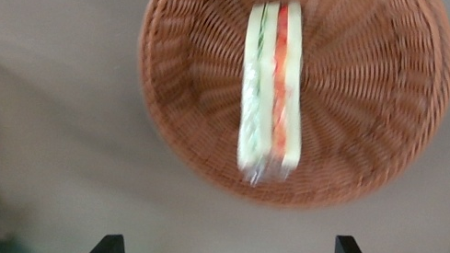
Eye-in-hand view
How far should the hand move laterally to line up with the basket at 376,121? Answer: Right 142 millimeters.
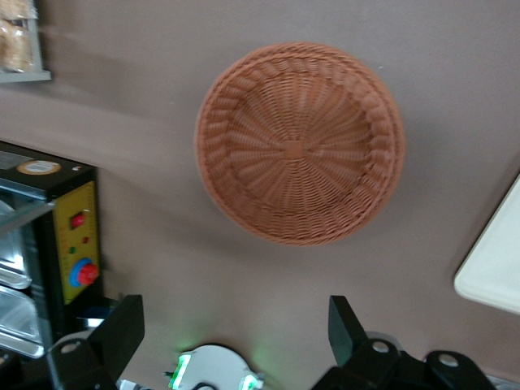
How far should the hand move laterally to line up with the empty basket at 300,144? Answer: Right 72 millimeters.
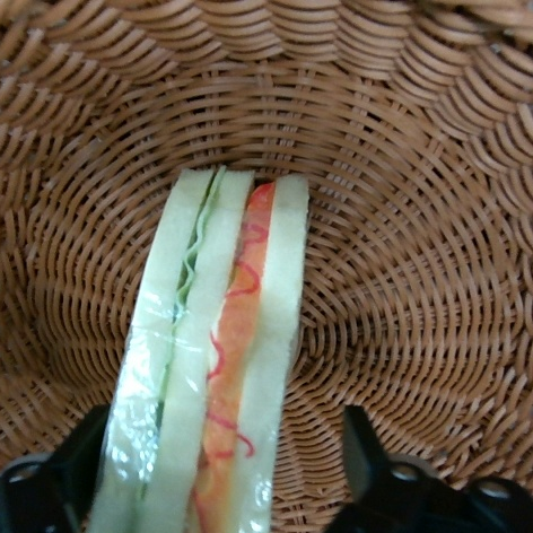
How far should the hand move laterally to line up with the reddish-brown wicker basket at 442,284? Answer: Right 85 millimeters.
